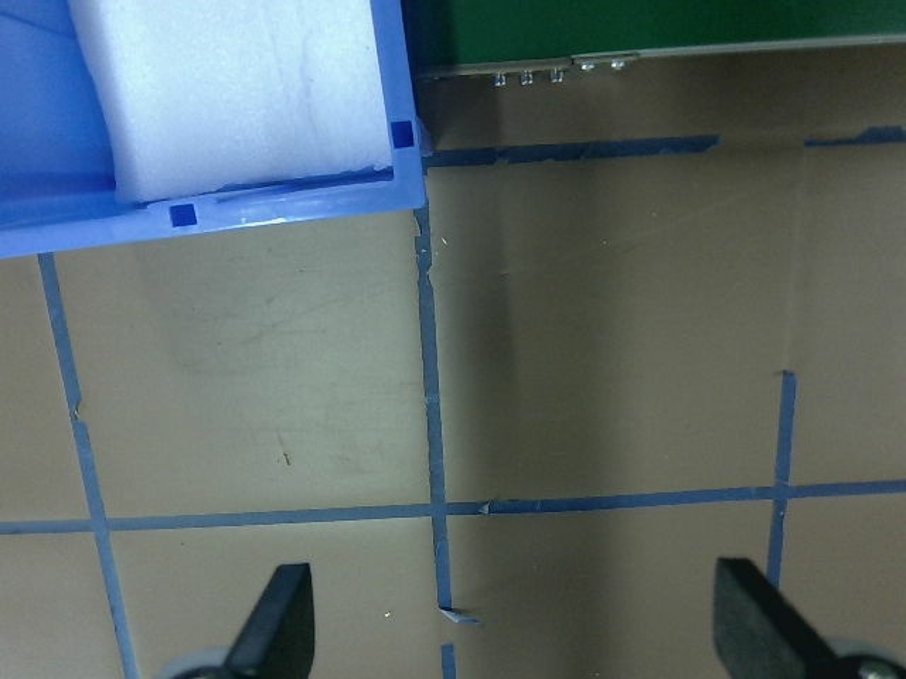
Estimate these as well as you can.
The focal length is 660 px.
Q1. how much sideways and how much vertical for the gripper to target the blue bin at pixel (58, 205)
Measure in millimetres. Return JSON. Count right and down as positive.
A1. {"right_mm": -214, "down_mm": -106}

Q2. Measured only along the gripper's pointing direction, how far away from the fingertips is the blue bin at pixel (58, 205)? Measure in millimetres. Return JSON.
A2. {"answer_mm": 181}

